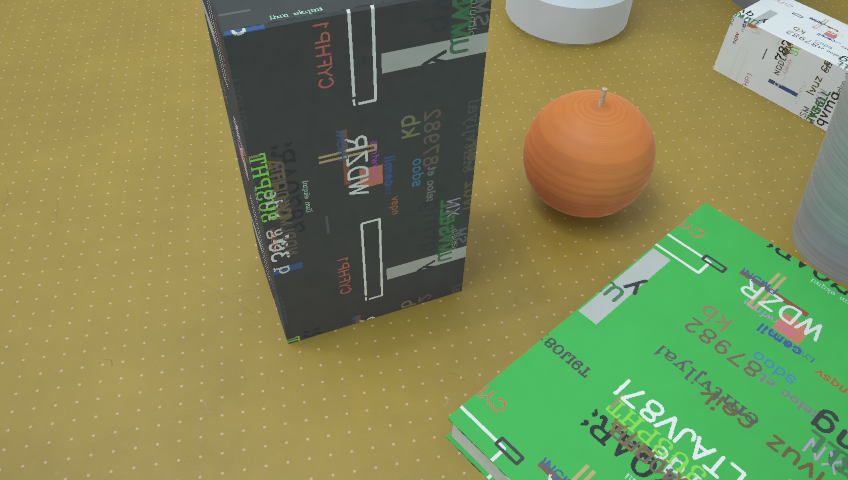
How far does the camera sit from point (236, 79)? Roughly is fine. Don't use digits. Twenty-two centimetres.
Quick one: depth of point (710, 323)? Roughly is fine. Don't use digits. Thirty-two centimetres.
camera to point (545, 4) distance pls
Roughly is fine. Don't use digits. Forty-eight centimetres.
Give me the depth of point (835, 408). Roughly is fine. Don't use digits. Twenty-nine centimetres.
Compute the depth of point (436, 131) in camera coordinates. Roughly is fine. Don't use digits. Twenty-six centimetres.
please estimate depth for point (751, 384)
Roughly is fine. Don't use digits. Thirty centimetres.
